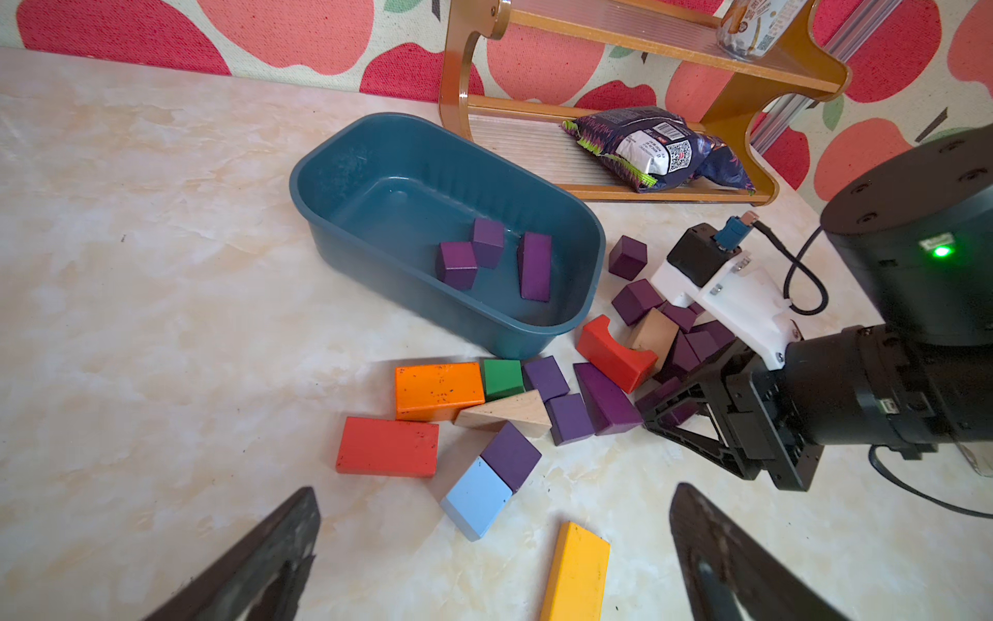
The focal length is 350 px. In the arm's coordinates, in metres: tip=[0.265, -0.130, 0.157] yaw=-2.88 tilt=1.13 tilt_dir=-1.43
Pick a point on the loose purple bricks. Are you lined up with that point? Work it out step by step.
Loose purple bricks: pixel (569, 416)
Spot straight below the gripper: (430, 545)
Gap right in the picture: about 0.094 m
Gap up in the picture: about 0.077 m
Picture right, in the arm's axes = (cos(yaw), sin(yaw)) = (cos(-2.88), sin(-2.88)) = (-0.966, -0.259)
Picture up, in the arm's axes = (-sin(yaw), cos(yaw)) = (0.259, -0.966)
Move = gap right * picture right + gap up * picture up = 0.094 * (-0.966, -0.259) + 0.077 * (0.259, -0.966) = (-0.071, -0.099) m
Goal = tip + move = (0.265, -0.130) + (-0.071, -0.099) = (0.194, -0.229) m
Length of the move = sqrt((-0.071)^2 + (-0.099)^2) = 0.122 m
Lined up (within 0.02 m)? 0.122 >= 0.02, so no
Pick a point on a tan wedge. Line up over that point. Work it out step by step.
Tan wedge: pixel (511, 414)
Spot straight below the gripper: (430, 545)
Gap right in the picture: about 0.044 m
Gap up in the picture: about 0.069 m
Picture right, in the arm's axes = (cos(yaw), sin(yaw)) = (cos(-2.88), sin(-2.88)) = (-0.966, -0.259)
Picture up, in the arm's axes = (-sin(yaw), cos(yaw)) = (0.259, -0.966)
Move = gap right * picture right + gap up * picture up = 0.044 * (-0.966, -0.259) + 0.069 * (0.259, -0.966) = (-0.025, -0.078) m
Goal = tip + move = (0.265, -0.130) + (-0.025, -0.078) = (0.240, -0.208) m
Length of the move = sqrt((-0.025)^2 + (-0.078)^2) = 0.082 m
Lined up before the move (within 0.02 m)? 0.082 >= 0.02, so no
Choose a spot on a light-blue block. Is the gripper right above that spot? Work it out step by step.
Light-blue block: pixel (478, 503)
Spot straight below the gripper: (430, 545)
Gap right in the picture: about 0.022 m
Gap up in the picture: about 0.017 m
Picture right, in the arm's axes = (cos(yaw), sin(yaw)) = (cos(-2.88), sin(-2.88)) = (-0.966, -0.259)
Picture up, in the arm's axes = (-sin(yaw), cos(yaw)) = (0.259, -0.966)
Move = gap right * picture right + gap up * picture up = 0.022 * (-0.966, -0.259) + 0.017 * (0.259, -0.966) = (-0.017, -0.022) m
Goal = tip + move = (0.265, -0.130) + (-0.017, -0.022) = (0.248, -0.152) m
Length of the move = sqrt((-0.017)^2 + (-0.022)^2) = 0.028 m
Lined up (within 0.02 m)? 0.028 >= 0.02, so no
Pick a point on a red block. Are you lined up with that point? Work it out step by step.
Red block: pixel (387, 447)
Spot straight below the gripper: (430, 545)
Gap right in the picture: about -0.034 m
Gap up in the picture: about 0.046 m
Picture right, in the arm's axes = (cos(yaw), sin(yaw)) = (cos(-2.88), sin(-2.88)) = (-0.966, -0.259)
Picture up, in the arm's axes = (-sin(yaw), cos(yaw)) = (0.259, -0.966)
Move = gap right * picture right + gap up * picture up = -0.034 * (-0.966, -0.259) + 0.046 * (0.259, -0.966) = (0.045, -0.036) m
Goal = tip + move = (0.265, -0.130) + (0.045, -0.036) = (0.310, -0.166) m
Length of the move = sqrt(0.045^2 + (-0.036)^2) = 0.058 m
Lined up (within 0.02 m)? 0.058 >= 0.02, so no
